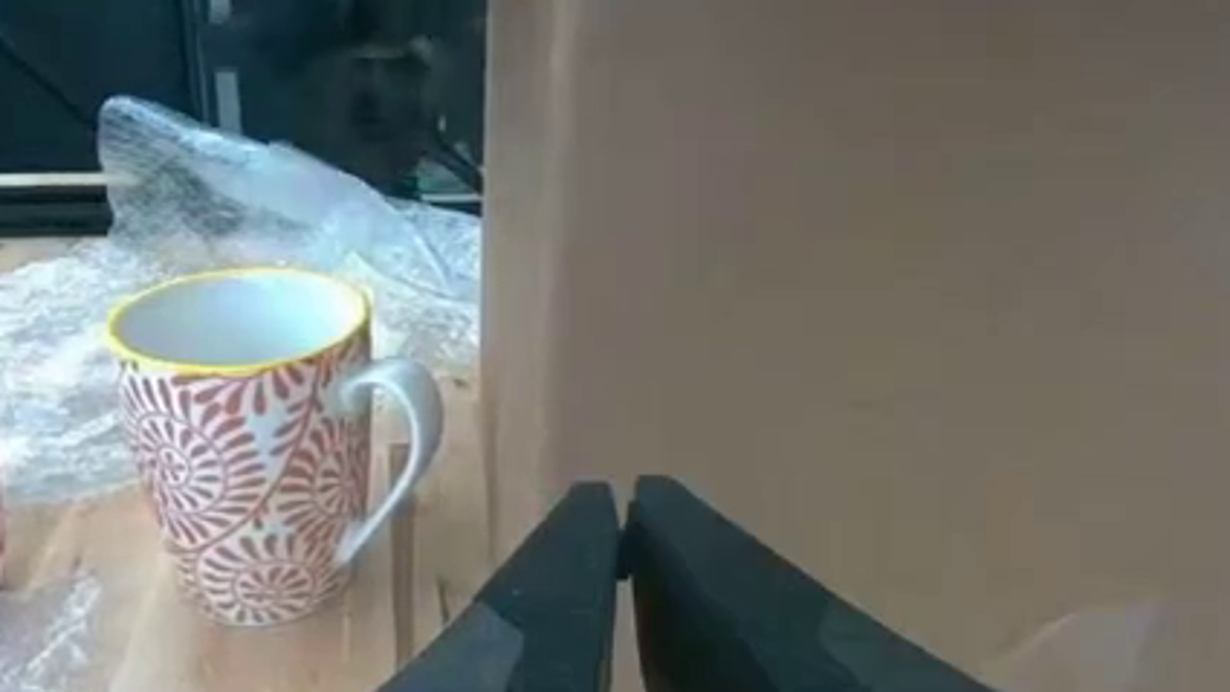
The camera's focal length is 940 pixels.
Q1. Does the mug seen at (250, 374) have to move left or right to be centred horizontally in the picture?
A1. right

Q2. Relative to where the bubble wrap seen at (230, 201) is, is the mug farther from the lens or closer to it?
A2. closer

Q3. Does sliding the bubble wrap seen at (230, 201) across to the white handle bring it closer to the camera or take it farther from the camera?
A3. closer

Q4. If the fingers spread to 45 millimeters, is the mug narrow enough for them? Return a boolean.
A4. False

